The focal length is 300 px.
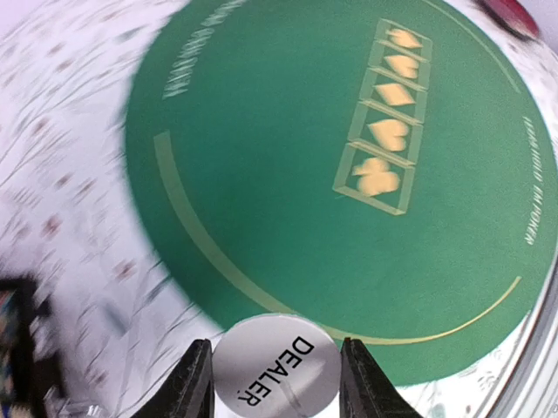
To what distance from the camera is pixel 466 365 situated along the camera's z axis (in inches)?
7.24

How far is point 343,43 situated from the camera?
0.845ft

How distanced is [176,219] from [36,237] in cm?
12.9

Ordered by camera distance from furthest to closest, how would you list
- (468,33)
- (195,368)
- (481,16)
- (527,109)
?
(481,16), (468,33), (527,109), (195,368)

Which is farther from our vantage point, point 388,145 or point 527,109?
point 527,109

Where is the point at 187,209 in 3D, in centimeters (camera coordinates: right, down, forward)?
(-6.2, 0.3, 20.3)

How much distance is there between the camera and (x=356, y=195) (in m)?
0.21

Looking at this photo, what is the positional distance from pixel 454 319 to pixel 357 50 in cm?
25.7

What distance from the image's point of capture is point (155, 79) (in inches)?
9.12

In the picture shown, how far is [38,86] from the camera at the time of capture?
226 millimetres

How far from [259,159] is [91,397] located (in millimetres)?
225

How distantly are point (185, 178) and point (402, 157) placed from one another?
17.2 centimetres

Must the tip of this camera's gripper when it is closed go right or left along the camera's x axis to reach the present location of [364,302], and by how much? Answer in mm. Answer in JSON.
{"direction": "right", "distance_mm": 61}

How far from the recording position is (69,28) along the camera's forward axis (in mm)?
251

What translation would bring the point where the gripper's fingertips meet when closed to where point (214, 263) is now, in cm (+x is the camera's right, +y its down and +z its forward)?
(-4.2, -1.2, 10.1)

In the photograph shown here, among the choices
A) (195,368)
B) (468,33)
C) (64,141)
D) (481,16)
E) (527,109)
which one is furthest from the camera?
(481,16)

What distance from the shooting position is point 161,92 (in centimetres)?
22.8

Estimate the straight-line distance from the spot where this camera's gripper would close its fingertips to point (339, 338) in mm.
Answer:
110

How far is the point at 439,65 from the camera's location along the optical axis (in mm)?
264

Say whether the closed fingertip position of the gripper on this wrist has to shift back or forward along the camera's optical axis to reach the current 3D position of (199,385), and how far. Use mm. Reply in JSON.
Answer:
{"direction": "back", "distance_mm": 23}

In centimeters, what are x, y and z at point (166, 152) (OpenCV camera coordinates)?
(-8.4, -4.0, 21.4)

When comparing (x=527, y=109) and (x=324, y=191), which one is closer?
(x=324, y=191)

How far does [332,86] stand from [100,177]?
0.21 m

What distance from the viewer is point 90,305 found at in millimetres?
180

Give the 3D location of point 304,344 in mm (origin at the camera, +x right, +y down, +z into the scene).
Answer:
(9, 46, 90)

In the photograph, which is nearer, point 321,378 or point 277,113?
point 321,378

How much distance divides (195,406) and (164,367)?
133 millimetres
